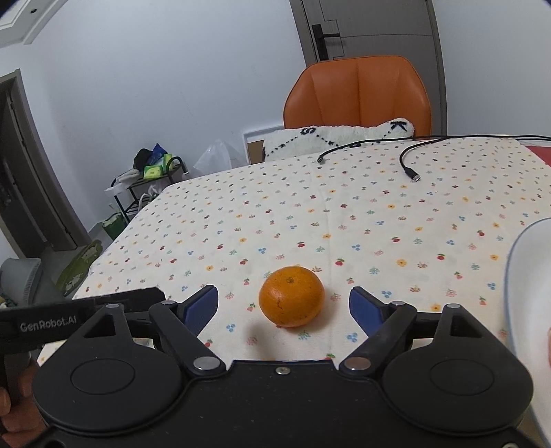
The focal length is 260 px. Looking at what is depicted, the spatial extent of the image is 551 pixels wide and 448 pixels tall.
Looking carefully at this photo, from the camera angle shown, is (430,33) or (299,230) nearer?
(299,230)

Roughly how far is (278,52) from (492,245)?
1563mm

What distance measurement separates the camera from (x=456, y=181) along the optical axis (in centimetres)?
26.6

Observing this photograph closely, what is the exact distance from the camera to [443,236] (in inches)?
7.96

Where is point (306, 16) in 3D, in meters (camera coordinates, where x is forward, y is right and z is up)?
(1.122, 0.133, 1.234)

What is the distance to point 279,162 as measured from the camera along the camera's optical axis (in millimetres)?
438

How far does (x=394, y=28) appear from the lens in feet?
3.57

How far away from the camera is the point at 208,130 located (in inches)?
64.20

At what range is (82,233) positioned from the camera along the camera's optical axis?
207.5 centimetres

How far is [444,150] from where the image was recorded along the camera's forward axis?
0.34m

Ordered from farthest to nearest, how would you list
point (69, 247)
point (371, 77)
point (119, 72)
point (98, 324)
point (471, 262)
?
point (69, 247) → point (119, 72) → point (371, 77) → point (471, 262) → point (98, 324)

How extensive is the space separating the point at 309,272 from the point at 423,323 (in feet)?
0.32

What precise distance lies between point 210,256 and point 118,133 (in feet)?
6.69

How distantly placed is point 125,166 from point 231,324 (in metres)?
2.18

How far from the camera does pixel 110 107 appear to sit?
1.53 metres

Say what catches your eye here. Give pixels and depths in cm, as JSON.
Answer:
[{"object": "orange", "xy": [292, 296], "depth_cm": 15.6}]

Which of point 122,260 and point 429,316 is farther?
point 122,260

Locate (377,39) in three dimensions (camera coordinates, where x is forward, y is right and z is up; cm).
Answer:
(115.6, 56.1, 112.1)
